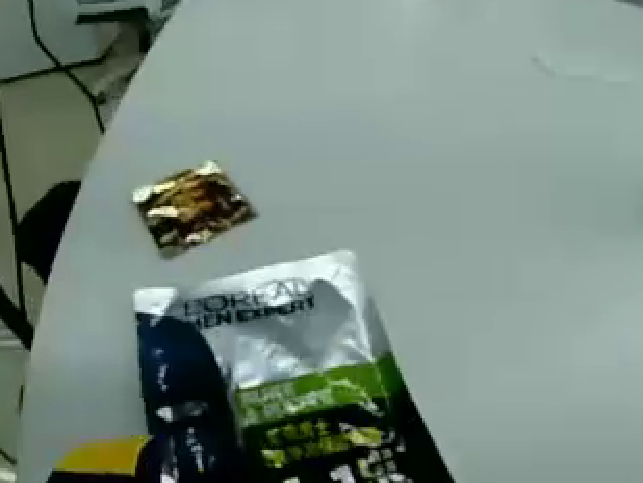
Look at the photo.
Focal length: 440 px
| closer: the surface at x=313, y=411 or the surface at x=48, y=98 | surface at x=313, y=411 |
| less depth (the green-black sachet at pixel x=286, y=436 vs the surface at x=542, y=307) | green-black sachet at pixel x=286, y=436 |
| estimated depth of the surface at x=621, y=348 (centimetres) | 18.7 |
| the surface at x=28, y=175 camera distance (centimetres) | 140.4 |
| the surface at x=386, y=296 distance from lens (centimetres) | 21.6 |
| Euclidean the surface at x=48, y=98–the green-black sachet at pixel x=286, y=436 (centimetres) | 224.1 |
